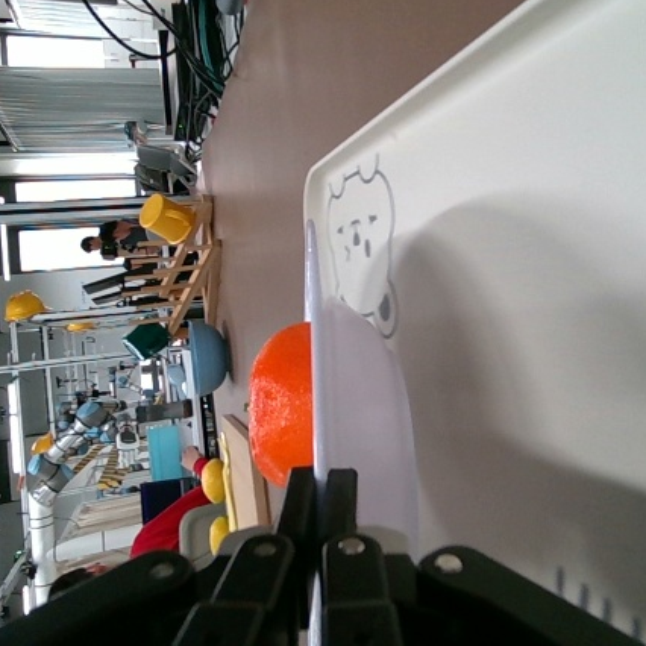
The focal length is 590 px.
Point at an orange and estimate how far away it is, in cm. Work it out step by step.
Pixel: (279, 388)
Edge pixels: (279, 333), (282, 486)
Span in pixels = sqrt((282 - 279)**2 + (486 - 333)**2) = 153 px
True span ~ 5.9 cm
Distance = focal length * true span / span in pixels = 590 * 5.9 / 153 = 22.8 cm
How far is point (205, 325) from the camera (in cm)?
103.3
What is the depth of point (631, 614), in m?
0.17
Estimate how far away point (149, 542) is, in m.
1.83
